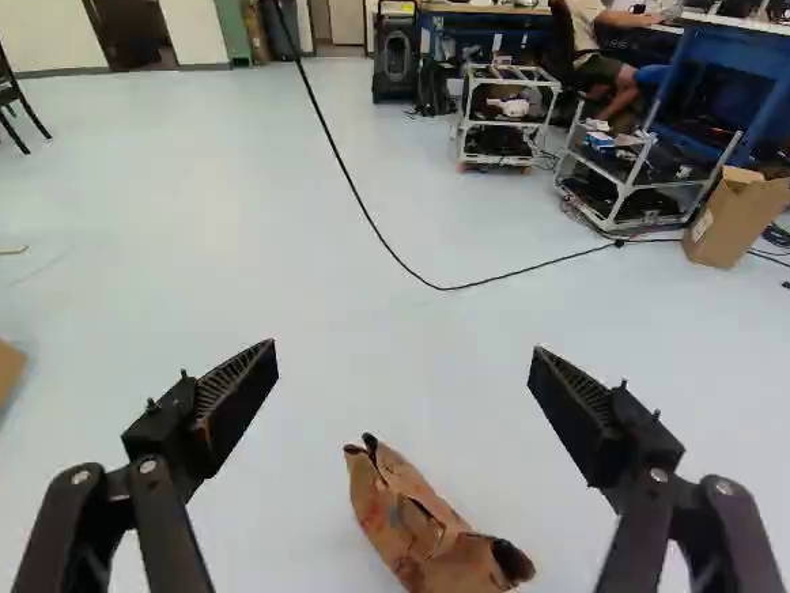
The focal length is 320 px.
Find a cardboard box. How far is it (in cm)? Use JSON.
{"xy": [745, 201], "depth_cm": 144.0}
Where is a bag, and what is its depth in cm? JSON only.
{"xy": [431, 548], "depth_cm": 60.6}
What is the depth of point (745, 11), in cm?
203.1
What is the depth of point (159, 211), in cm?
188.8
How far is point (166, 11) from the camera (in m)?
4.389
